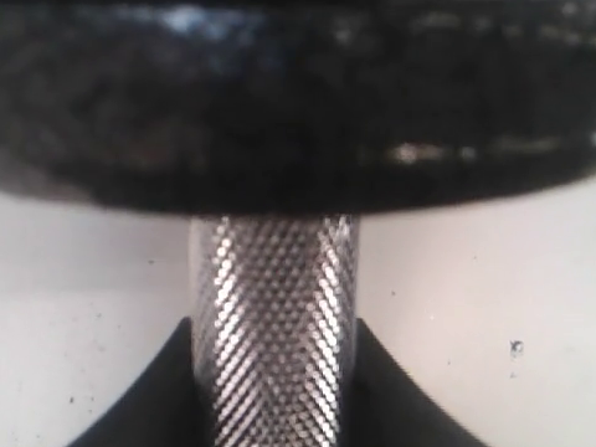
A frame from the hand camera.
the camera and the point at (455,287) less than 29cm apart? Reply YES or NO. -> YES
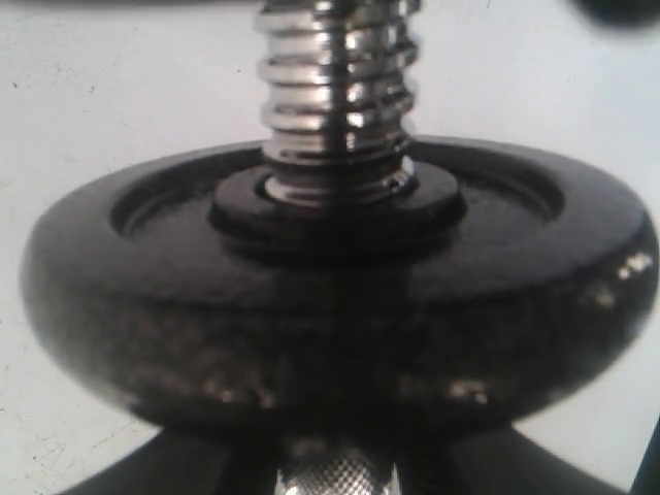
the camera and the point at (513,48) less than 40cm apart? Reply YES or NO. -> YES
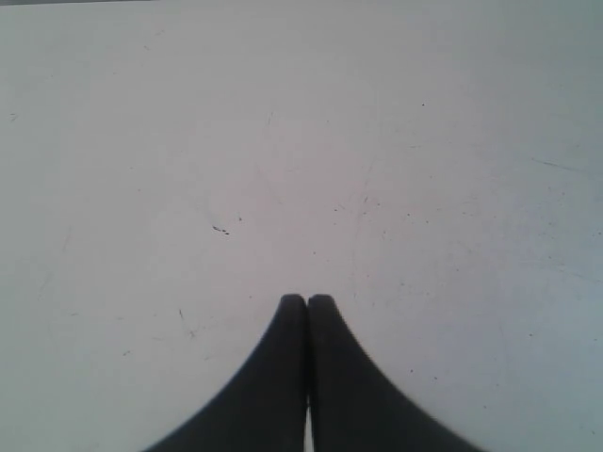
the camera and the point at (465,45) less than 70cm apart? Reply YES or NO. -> YES
